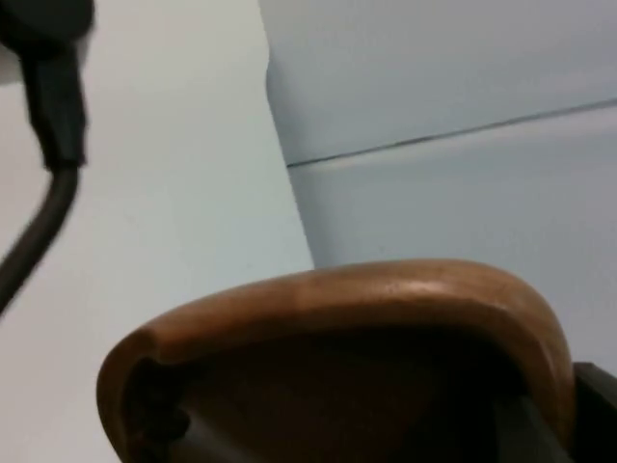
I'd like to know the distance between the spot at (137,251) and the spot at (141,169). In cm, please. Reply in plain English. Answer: The direct distance between the spot at (137,251) and the spot at (141,169) works out to 6.9 cm.
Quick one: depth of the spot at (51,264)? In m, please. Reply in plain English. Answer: From where the picture was taken, the spot at (51,264) is about 0.418 m away.
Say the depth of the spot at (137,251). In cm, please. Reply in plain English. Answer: The spot at (137,251) is at a depth of 47.9 cm.
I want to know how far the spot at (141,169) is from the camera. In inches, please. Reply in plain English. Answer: Along the camera's viewing axis, the spot at (141,169) is 19.3 in out.
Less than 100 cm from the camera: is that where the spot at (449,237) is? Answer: Yes.
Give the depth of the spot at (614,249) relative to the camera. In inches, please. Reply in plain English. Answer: The distance from the camera to the spot at (614,249) is 20.4 in.
